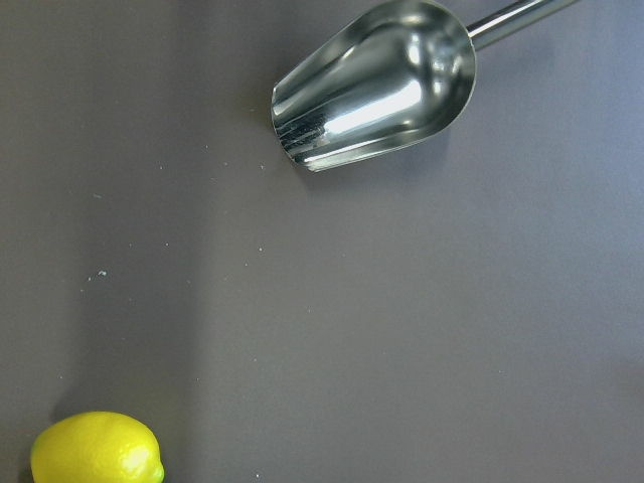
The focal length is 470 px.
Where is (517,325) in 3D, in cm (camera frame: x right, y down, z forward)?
(16.0, 7.0, 38.3)

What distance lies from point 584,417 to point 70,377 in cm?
41.8

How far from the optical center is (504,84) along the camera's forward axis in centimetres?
36.9

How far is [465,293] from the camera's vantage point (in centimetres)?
37.7

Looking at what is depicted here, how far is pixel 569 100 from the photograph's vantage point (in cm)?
37.5

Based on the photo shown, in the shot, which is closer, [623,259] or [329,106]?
[329,106]

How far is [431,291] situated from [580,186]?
0.491 feet

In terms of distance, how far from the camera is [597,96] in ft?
1.235

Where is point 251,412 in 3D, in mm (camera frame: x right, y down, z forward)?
(-57, 136, 368)

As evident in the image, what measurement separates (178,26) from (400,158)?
194mm

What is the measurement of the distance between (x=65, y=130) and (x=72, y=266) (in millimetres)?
101

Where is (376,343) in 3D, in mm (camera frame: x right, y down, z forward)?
(43, 83, 374)

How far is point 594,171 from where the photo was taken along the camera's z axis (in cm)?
38.0

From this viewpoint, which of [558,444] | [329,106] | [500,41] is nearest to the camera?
[329,106]

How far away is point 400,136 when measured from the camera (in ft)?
1.110

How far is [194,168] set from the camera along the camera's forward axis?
353mm

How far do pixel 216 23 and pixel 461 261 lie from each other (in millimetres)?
263

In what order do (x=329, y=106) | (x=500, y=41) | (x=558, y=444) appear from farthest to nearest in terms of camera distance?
1. (x=558, y=444)
2. (x=500, y=41)
3. (x=329, y=106)

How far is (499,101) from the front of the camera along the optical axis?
370 millimetres

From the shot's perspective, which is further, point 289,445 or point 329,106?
point 289,445

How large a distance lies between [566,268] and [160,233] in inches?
12.85

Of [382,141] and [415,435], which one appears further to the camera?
[415,435]

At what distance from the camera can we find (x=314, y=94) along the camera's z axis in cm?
33.6
